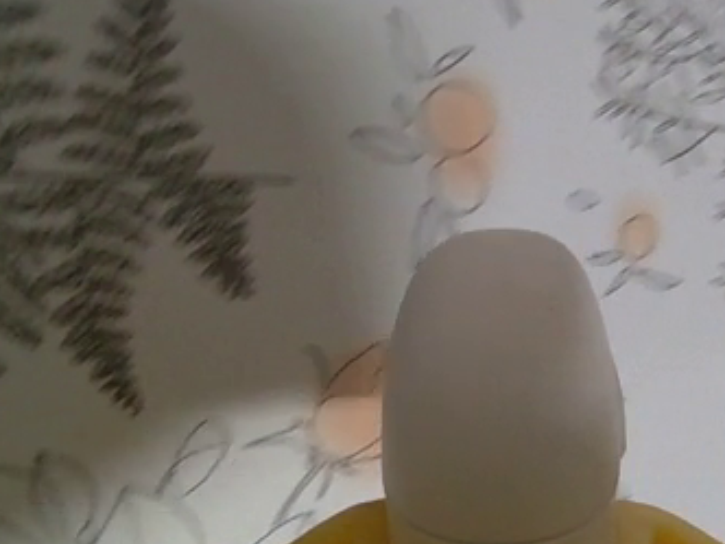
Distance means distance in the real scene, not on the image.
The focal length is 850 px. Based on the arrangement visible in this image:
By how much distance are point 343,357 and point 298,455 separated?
0.015 m

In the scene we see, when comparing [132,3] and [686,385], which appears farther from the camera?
[686,385]

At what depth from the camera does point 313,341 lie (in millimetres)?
120

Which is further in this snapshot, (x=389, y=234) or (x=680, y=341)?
(x=680, y=341)

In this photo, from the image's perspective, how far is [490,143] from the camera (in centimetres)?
13.1

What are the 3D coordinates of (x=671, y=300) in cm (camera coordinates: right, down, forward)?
(5.8, 0.5, 15.3)

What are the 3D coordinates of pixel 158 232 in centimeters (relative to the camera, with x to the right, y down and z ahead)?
(-2.5, -0.5, 11.0)

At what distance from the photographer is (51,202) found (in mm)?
104

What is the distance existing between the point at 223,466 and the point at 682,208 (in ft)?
0.307

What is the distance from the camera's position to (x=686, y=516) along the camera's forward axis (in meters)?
0.159

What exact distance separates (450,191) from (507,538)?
0.071 m

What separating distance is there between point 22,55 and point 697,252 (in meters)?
0.117

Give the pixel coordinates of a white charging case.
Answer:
[501,383]

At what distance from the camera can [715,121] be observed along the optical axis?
155 millimetres

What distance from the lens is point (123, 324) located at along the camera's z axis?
0.356ft

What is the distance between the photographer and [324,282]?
12.0 cm

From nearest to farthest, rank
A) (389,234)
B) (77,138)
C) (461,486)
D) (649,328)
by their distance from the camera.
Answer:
(461,486)
(77,138)
(389,234)
(649,328)

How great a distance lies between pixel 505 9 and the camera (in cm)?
13.1
